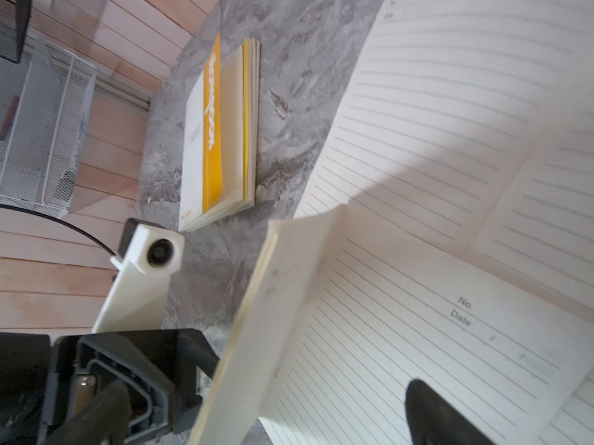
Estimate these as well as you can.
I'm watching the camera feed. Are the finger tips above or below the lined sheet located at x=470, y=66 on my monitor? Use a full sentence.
The finger tips appear below the lined sheet located at x=470, y=66 in the photo.
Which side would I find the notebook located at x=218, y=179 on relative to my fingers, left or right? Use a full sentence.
Horizontally, the notebook located at x=218, y=179 is offset from the gripper to the left.
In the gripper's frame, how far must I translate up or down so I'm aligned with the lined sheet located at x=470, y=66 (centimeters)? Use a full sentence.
The gripper's vertical error to the lined sheet located at x=470, y=66, expressed in its own frame, is 9.7 centimeters up.
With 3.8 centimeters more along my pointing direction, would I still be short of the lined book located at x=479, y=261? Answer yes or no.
yes
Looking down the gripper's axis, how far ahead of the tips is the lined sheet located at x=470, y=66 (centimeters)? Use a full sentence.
Depth-wise, along the approach, the lined sheet located at x=470, y=66 lies in front of the fingers by 14.3 centimeters.
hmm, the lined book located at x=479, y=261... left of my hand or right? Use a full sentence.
In the photo, the lined book located at x=479, y=261 is found to the right of the gripper.
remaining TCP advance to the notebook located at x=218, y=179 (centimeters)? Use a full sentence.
The forward offset of the notebook located at x=218, y=179 from the gripper's fingertips along the gripper's pointing direction is 25.0 centimeters.
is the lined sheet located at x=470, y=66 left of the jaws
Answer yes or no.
no
